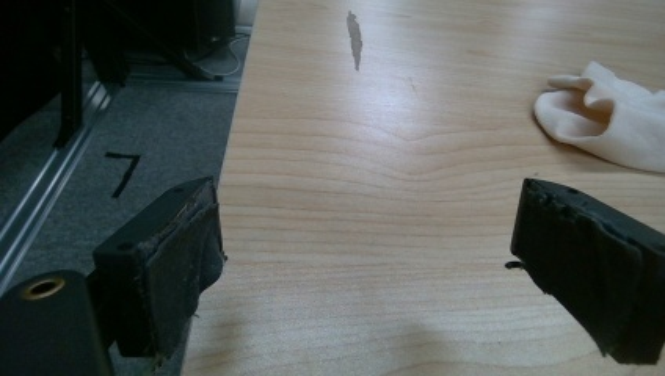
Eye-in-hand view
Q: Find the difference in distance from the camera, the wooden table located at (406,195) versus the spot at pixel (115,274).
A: 9.5 centimeters
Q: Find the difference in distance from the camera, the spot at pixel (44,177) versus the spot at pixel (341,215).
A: 78.8 centimeters
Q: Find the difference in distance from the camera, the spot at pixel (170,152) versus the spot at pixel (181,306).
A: 96.9 centimeters
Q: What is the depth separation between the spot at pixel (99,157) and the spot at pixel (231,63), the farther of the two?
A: 39.6 centimeters
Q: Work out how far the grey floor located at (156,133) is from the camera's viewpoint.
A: 108.7 centimeters
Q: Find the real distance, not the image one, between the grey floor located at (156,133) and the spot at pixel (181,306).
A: 116.2 centimeters
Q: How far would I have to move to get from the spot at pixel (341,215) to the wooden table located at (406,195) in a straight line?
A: 3.4 centimeters
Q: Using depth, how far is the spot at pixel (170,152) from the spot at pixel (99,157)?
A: 19.6 centimeters
